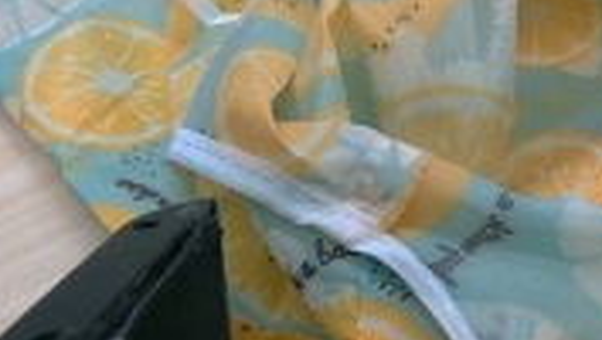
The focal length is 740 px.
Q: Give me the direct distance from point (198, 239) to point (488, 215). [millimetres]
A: 60 millimetres
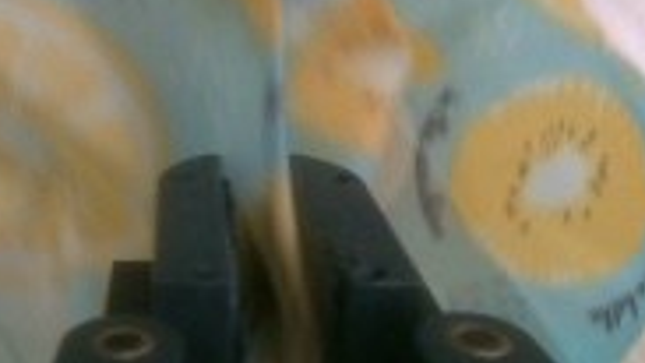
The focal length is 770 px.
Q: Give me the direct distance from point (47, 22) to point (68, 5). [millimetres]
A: 5 millimetres
